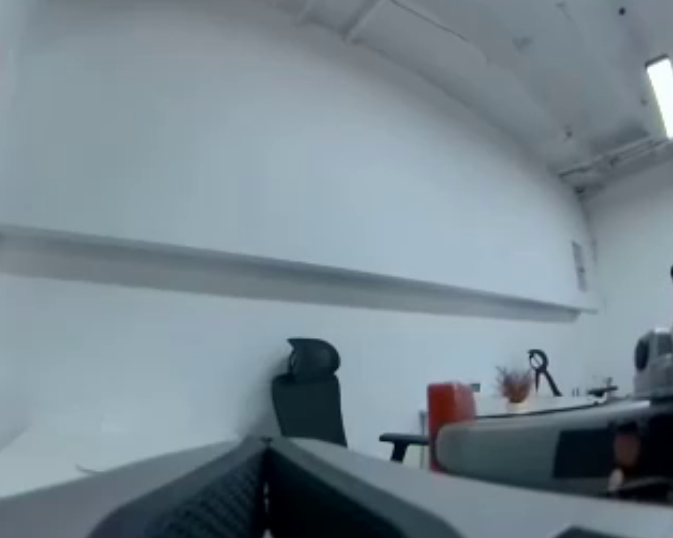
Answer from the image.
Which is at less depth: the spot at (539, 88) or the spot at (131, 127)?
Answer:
the spot at (131, 127)
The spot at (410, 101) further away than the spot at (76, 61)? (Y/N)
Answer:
Y
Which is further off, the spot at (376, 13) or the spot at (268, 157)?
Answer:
the spot at (376, 13)
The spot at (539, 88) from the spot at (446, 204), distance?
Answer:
~161 cm
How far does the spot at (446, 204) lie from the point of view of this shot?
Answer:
~216 cm
